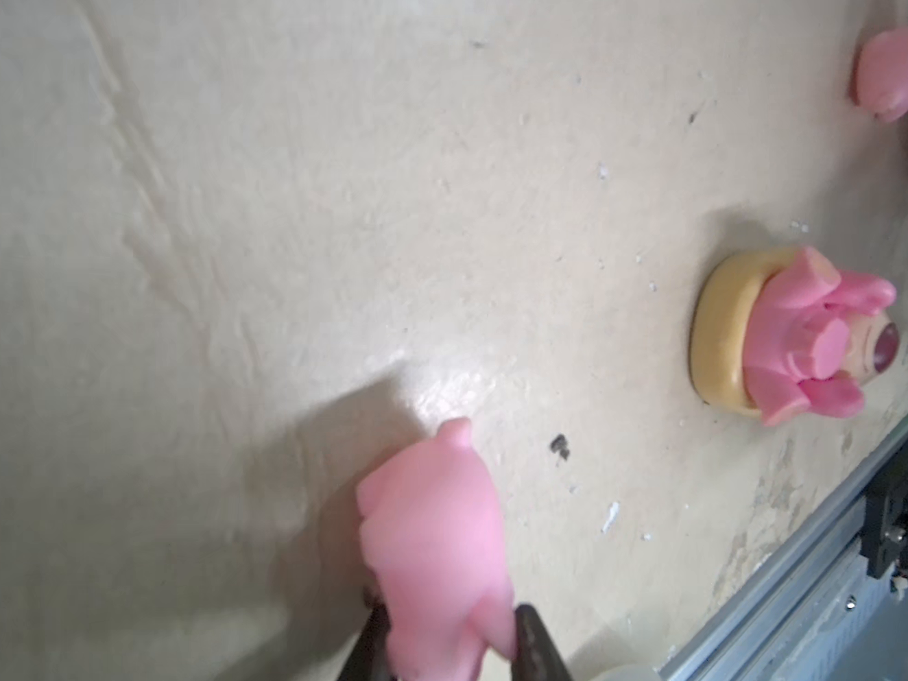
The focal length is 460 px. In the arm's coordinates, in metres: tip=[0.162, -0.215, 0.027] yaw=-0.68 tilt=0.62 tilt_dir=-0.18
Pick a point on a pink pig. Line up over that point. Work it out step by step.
Pink pig: pixel (426, 500)
Going straight down, the gripper lands at: (454, 634)
Offset right in the image ≈ -0.010 m
Offset up in the image ≈ 0.033 m
Image right, in the arm's axes = (cos(yaw), sin(yaw)) = (cos(-0.68), sin(-0.68)) = (0.778, -0.629)
Image up, in the arm's axes = (-sin(yaw), cos(yaw)) = (0.629, 0.778)
Move = offset right × image right + offset up × image up = -0.010 × (0.778, -0.629) + 0.033 × (0.629, 0.778) = (0.013, 0.032) m
Goal = tip + move = (0.162, -0.215) + (0.013, 0.032) = (0.175, -0.183) m
Distance to move = √(0.013² + 0.032²) = 0.035 m
Lined up to begin with (within 0.02 m)? 0.035 ≥ 0.02, so no
